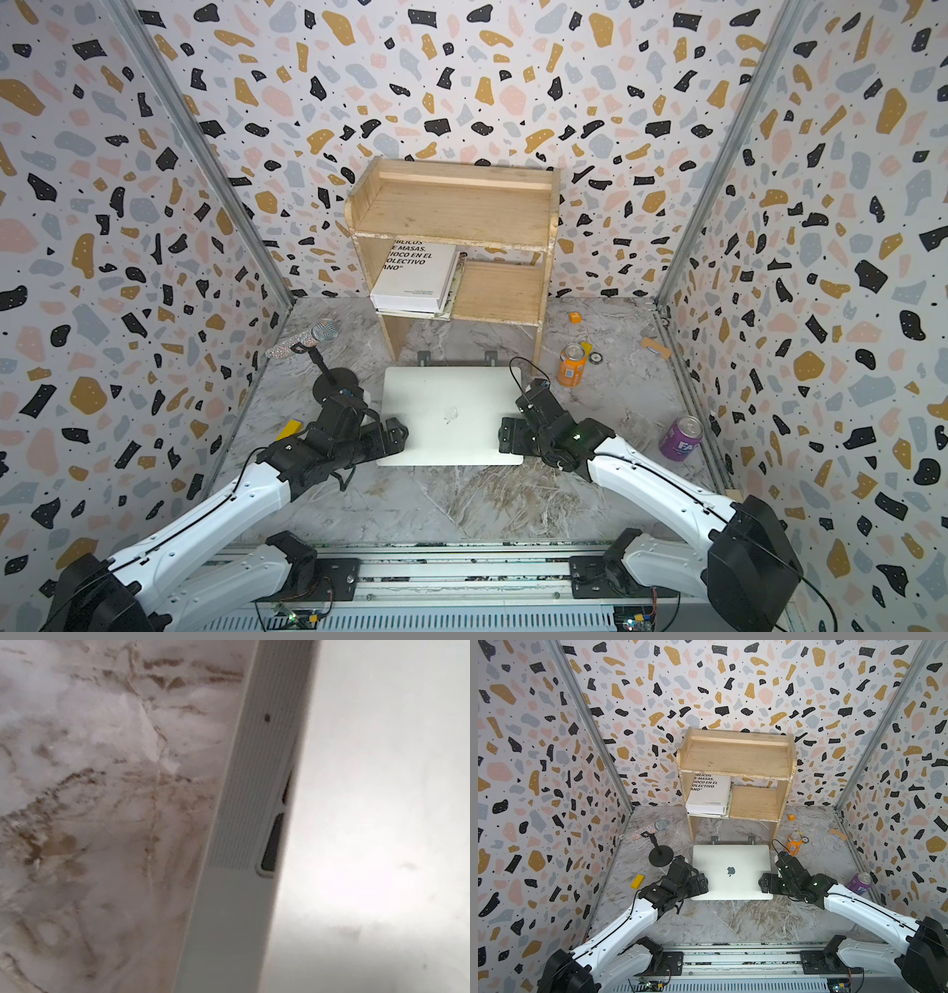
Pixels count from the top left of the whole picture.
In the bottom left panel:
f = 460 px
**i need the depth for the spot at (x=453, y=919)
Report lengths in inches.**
roughly 2.9 in

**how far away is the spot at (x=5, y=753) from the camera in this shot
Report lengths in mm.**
roughly 180 mm

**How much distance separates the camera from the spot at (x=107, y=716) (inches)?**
roughly 7.6 in

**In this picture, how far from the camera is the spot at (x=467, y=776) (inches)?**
roughly 2.7 in

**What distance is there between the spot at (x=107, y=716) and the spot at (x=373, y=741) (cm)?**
roughly 14.7 cm

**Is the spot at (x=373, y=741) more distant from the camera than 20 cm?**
nope

